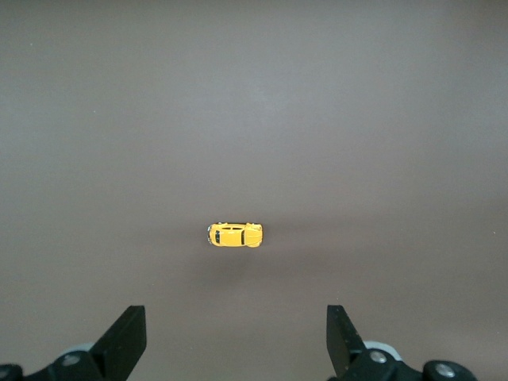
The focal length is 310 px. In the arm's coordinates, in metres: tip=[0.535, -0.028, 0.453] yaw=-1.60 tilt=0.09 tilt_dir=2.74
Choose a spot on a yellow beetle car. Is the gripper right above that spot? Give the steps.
Yellow beetle car: pixel (232, 234)
Going straight down, the gripper lands at: (258, 185)
Offset right in the image ≈ -0.052 m
Offset up in the image ≈ -0.090 m
Image right, in the arm's axes = (cos(yaw), sin(yaw)) = (cos(-1.60), sin(-1.60)) = (-0.029, -1.000)
Image up, in the arm's axes = (-sin(yaw), cos(yaw)) = (1.000, -0.029)
Move = offset right × image right + offset up × image up = -0.052 × (-0.029, -1.000) + (-0.090) × (1.000, -0.029) = (-0.088, 0.055) m
New position = tip + move = (0.535, -0.028) + (-0.088, 0.055) = (0.447, 0.027) m
Distance to move = √((-0.088)² + 0.055²) = 0.104 m
Lined up (within 0.02 m)? 0.104 ≥ 0.02, so no
